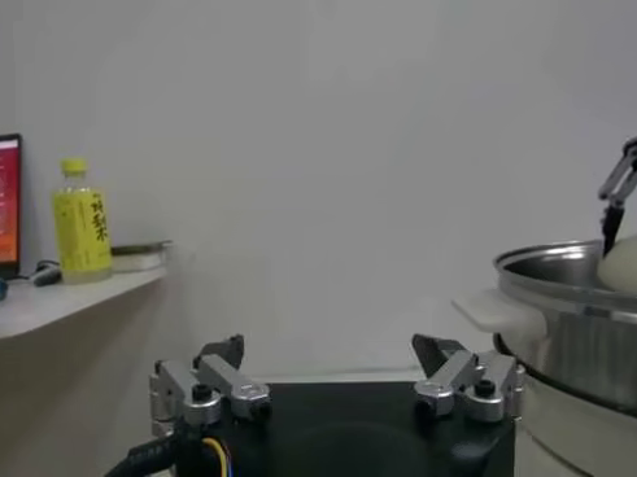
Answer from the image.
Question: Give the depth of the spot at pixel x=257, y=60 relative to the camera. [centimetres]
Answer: 66.6

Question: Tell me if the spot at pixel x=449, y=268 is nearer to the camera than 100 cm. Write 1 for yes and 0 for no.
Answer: 1

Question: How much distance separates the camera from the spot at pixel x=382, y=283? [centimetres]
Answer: 68.9

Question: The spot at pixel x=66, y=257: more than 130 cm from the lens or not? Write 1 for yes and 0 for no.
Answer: 0

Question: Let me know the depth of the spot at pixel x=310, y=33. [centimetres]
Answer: 65.7

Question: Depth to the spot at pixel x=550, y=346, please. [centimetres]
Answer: 29.2

